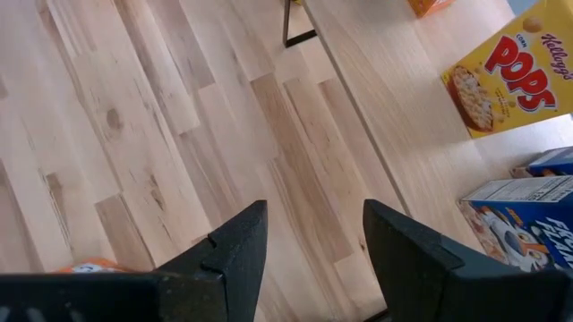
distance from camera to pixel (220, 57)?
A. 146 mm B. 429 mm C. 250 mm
B
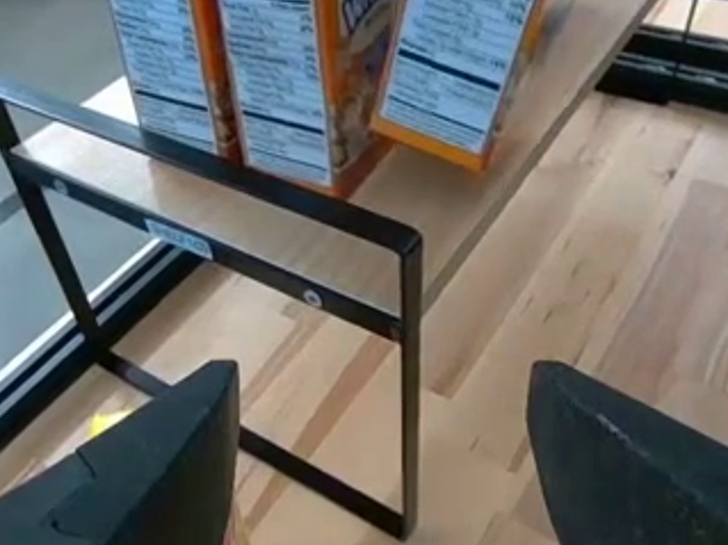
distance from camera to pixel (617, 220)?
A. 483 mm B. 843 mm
A
